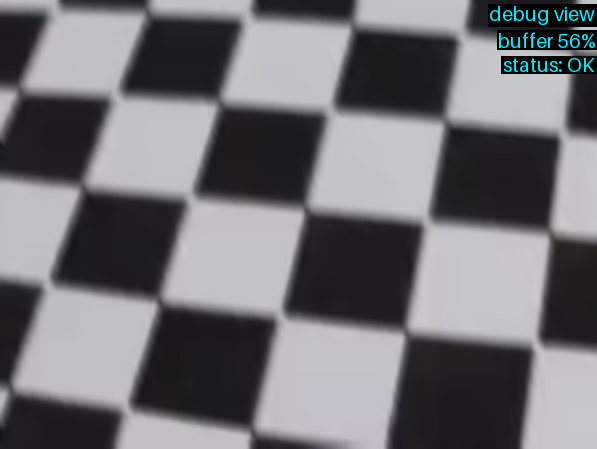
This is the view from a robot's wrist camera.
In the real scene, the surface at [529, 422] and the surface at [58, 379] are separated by 74 mm, point to point.
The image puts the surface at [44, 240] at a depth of 210 mm.
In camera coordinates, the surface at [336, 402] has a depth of 188 mm.
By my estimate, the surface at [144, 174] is 216 mm from the camera.
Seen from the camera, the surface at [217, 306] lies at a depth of 199 mm.
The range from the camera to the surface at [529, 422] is 182 mm.
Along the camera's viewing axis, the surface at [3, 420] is 191 mm out.
